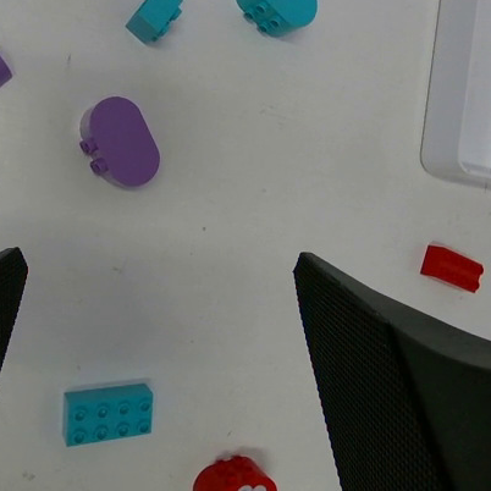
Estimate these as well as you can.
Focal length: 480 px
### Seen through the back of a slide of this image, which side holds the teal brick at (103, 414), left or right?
right

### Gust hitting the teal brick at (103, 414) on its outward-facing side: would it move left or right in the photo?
right

